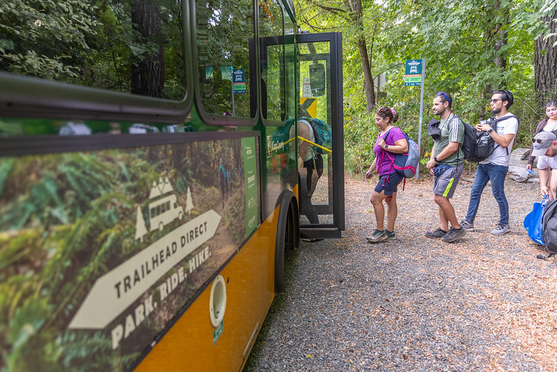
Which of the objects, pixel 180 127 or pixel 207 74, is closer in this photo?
pixel 180 127

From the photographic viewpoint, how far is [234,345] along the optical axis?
1841mm

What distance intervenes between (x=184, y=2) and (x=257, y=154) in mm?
1116

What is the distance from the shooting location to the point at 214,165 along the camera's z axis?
153 cm

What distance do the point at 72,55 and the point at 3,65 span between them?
376mm

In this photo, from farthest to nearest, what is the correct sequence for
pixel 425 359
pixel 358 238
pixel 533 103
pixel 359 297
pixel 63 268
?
1. pixel 533 103
2. pixel 358 238
3. pixel 359 297
4. pixel 425 359
5. pixel 63 268

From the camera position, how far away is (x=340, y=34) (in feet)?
13.5

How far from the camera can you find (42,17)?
2230mm

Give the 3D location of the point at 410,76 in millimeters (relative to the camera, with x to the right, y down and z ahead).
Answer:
(2952, -2454, 7875)

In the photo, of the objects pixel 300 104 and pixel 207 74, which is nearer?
pixel 207 74

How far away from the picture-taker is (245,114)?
2131 millimetres

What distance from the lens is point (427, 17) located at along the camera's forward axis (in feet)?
27.9

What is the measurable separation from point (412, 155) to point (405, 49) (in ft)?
22.7

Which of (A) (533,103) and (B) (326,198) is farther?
(A) (533,103)

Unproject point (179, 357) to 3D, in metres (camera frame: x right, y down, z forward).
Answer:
(-0.33, 0.58, 1.19)

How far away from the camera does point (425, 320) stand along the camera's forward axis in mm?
2965

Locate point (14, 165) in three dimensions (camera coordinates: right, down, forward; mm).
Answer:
(-445, -35, 595)

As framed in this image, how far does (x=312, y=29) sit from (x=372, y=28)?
2.98 metres

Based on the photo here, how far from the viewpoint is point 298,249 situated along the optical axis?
4.73 meters

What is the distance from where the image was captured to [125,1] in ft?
6.11

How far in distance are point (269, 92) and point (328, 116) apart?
5.52 ft

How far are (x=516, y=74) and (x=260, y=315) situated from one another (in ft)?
30.3

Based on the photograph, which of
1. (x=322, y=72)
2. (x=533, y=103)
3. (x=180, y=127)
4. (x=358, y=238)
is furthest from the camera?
(x=533, y=103)
